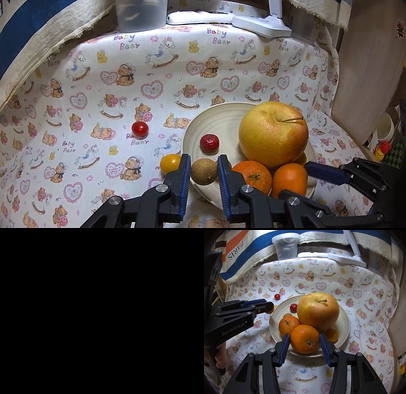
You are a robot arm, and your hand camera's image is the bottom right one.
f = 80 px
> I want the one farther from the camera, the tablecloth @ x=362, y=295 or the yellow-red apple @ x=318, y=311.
the tablecloth
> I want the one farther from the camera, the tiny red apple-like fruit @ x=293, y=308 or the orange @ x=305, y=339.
the tiny red apple-like fruit
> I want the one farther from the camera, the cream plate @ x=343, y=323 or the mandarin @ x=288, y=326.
the cream plate
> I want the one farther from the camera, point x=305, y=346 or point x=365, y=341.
point x=365, y=341
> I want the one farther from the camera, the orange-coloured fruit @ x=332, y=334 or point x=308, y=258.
point x=308, y=258
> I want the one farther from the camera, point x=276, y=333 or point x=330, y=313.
point x=276, y=333
